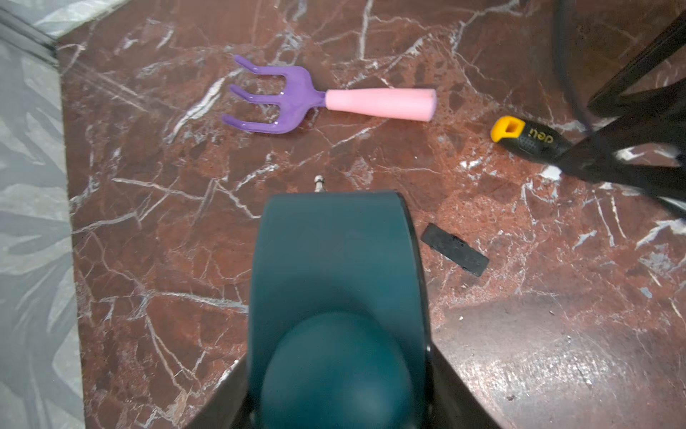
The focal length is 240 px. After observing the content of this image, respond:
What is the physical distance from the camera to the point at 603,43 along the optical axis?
0.205 metres

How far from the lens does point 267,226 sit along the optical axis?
3.20 inches

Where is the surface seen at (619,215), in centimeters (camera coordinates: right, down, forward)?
(22.2, 0.1, 19.2)

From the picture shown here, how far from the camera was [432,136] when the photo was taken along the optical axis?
0.228m

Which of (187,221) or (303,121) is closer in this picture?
(303,121)

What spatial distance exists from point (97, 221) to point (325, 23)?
0.360 metres

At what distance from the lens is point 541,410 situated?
0.191 m

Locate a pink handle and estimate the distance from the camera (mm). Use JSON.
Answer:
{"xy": [334, 102], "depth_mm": 234}

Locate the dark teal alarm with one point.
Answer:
[334,259]

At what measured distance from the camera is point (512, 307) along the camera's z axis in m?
0.202

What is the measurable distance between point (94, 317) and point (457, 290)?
0.418 metres

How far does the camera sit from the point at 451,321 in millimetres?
210

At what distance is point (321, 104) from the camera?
0.795 ft

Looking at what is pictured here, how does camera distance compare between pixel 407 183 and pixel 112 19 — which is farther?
pixel 112 19

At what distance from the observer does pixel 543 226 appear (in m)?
0.202

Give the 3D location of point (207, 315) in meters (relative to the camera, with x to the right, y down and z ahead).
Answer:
(-0.146, 0.104, 0.261)

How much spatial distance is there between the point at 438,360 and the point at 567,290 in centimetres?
19.1

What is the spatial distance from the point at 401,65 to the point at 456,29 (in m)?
0.058

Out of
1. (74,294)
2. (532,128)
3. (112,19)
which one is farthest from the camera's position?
(112,19)

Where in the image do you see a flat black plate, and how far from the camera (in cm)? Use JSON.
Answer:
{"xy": [455, 254], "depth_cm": 21.4}
